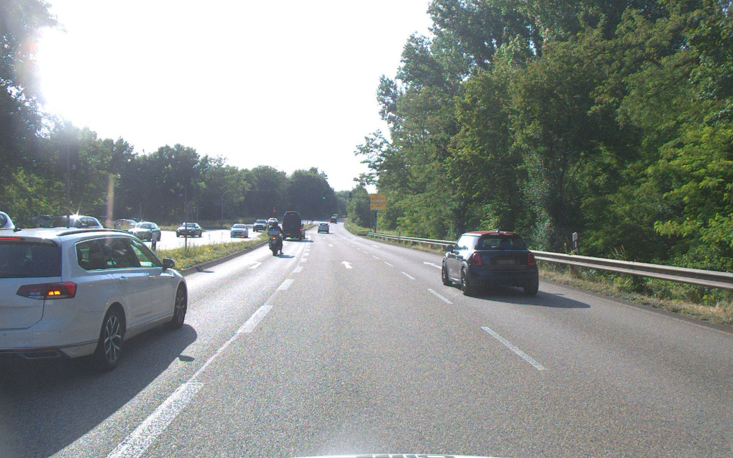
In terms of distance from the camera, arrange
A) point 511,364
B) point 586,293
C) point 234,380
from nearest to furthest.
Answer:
point 234,380
point 511,364
point 586,293

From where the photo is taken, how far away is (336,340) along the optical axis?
8431mm

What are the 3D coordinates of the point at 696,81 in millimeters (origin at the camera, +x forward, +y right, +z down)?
(11654, 6270, -2665)

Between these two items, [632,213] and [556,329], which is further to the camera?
[632,213]

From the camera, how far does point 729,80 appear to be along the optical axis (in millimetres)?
10762

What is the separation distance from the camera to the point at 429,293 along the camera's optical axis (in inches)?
571

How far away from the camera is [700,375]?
6.53m

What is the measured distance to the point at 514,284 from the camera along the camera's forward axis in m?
13.1

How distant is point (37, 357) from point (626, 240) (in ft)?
107

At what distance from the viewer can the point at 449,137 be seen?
42.9 meters

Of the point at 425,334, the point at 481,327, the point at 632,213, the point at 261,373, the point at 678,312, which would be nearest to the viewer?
the point at 261,373

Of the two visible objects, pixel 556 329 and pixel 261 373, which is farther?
pixel 556 329

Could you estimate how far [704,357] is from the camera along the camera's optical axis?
752 centimetres

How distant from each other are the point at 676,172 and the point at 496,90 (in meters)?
11.7

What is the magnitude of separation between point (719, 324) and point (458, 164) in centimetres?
2483

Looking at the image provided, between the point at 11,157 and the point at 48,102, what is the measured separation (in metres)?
3.96

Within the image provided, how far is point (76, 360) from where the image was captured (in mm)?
5764

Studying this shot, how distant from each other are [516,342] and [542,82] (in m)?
17.6

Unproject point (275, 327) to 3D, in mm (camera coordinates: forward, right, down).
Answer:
(9500, -1400, 1433)

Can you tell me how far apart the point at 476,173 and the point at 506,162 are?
65.7 inches

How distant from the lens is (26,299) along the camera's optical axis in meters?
5.21

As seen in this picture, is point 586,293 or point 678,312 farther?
point 586,293

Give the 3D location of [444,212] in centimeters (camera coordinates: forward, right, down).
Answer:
(4404, 557, -112)
